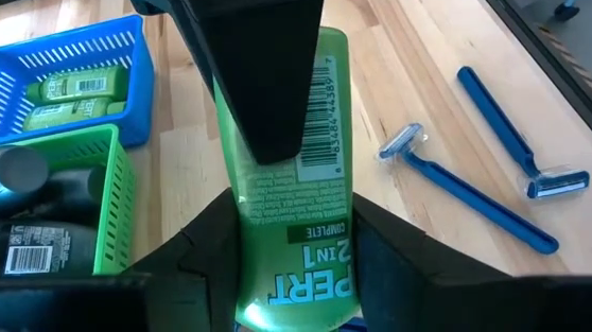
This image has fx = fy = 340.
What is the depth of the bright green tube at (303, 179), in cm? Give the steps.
True size ~ 3.1 cm
Edge pixels: (231, 183), (351, 178)
Apparent size = sqrt((351 - 231)**2 + (183 - 178)**2) = 120 px
Depth = focal length * true size / apparent size = 340 * 3.1 / 120 = 8.8 cm
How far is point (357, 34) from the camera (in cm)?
33.9
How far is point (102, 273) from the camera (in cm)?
20.0
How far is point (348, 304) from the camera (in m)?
0.088
